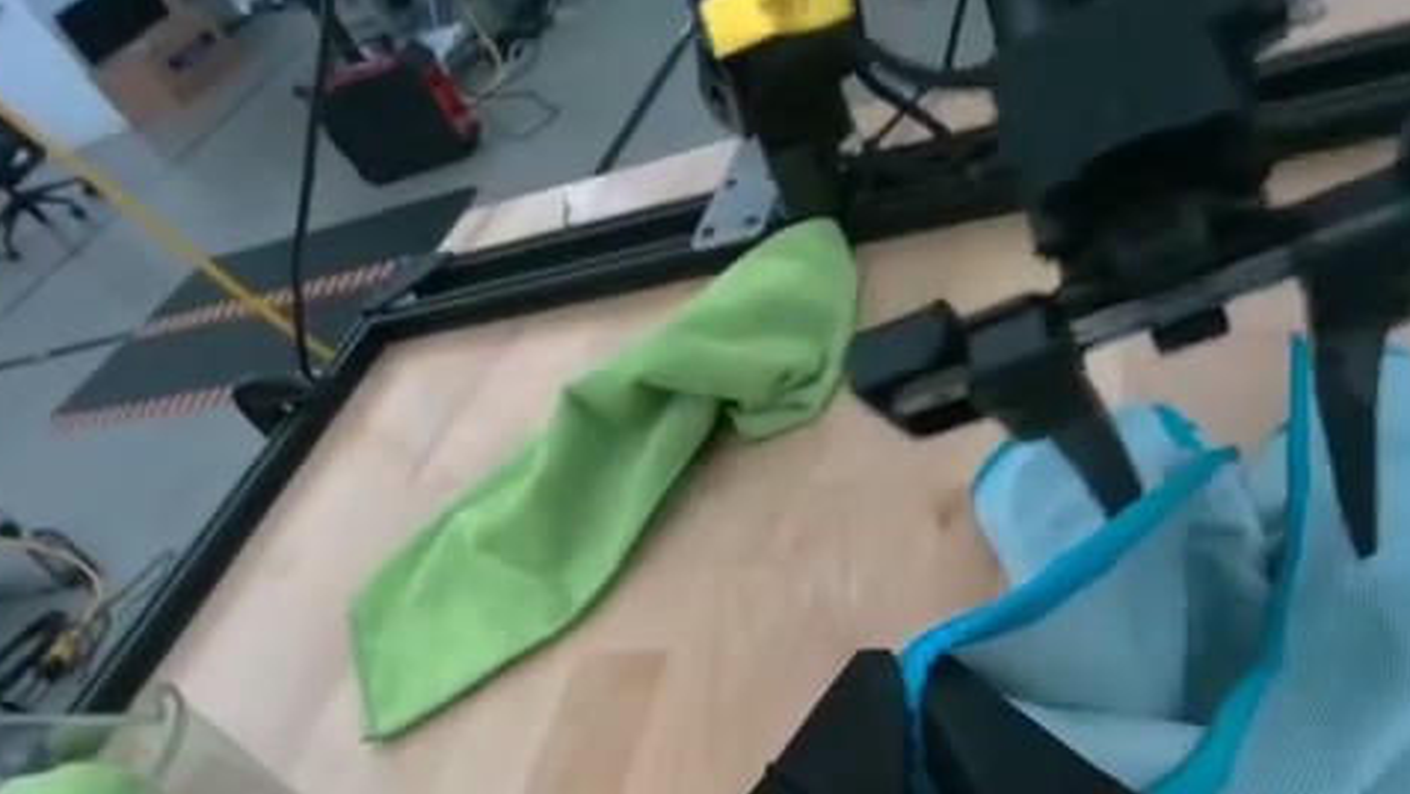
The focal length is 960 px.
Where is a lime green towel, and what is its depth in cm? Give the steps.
Location: (502, 570)
Edges: (360, 680), (854, 263)
Size in the image = sqrt((854 - 360)^2 + (680 - 263)^2) = 646 px
Actual size ≈ 33.5 cm
Distance = focal length * actual size / size in the image = 960 * 33.5 / 646 = 49.8 cm
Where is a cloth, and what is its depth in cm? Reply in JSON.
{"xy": [1358, 662], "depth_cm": 25.6}
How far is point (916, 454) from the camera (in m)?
0.44
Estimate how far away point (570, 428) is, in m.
0.46
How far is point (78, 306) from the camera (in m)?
4.03
